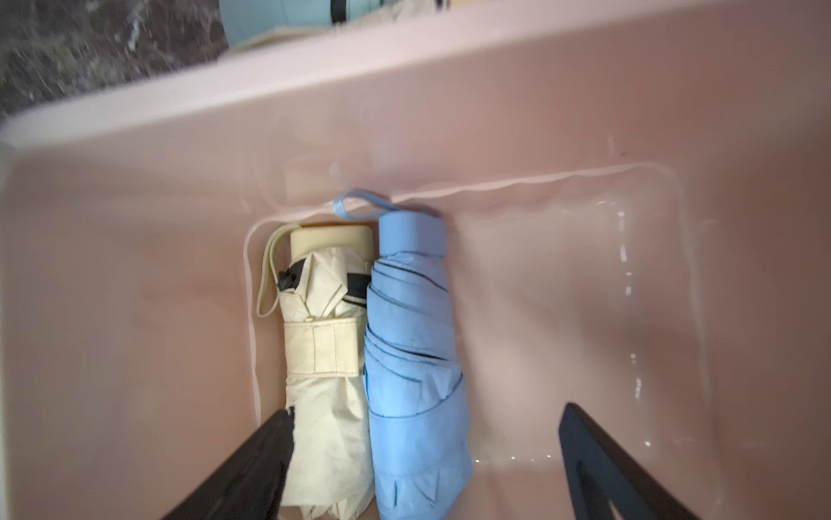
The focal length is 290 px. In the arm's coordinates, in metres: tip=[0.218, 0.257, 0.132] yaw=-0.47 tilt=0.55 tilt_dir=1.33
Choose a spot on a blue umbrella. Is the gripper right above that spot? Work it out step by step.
Blue umbrella: pixel (413, 380)
Where the gripper would land: (438, 372)
Gap right in the picture ~ -0.012 m
Gap up in the picture ~ -0.003 m
Picture right, in the arm's axes = (cos(yaw), sin(yaw)) = (cos(-0.47), sin(-0.47)) = (0.892, -0.453)
Picture up, in the arm's axes = (-sin(yaw), cos(yaw)) = (0.453, 0.892)
Move = gap right * picture right + gap up * picture up = -0.012 * (0.892, -0.453) + (-0.003) * (0.453, 0.892) = (-0.012, 0.003) m
Target = tip + move = (0.218, 0.257) + (-0.012, 0.003) = (0.206, 0.260) m
Distance to move = sqrt((-0.012)**2 + 0.003**2) = 0.012 m
Lined up (within 0.02 m)? 0.012 < 0.02, so yes
